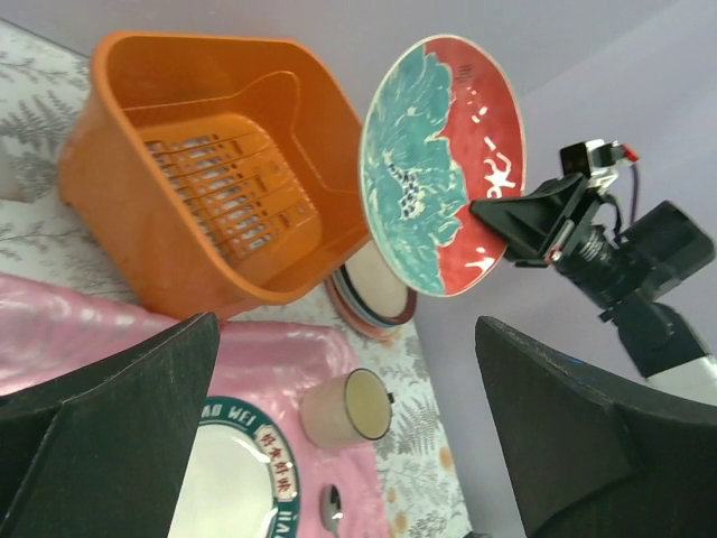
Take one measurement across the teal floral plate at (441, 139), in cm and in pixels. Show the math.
True size ≈ 21.0 cm
Opposite edges: (442, 36), (442, 295)
Apparent size = 295 − 36 = 259 px
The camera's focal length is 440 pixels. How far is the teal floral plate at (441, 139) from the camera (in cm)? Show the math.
Distance = focal length × true size ÷ apparent size = 440 × 21.0 ÷ 259 = 35.7 cm
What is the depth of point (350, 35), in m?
0.623
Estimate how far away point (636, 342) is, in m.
0.422
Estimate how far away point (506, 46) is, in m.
0.708
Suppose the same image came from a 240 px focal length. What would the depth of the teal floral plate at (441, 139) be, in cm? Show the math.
Distance = focal length × true size ÷ apparent size = 240 × 21.0 ÷ 259 = 19.5 cm
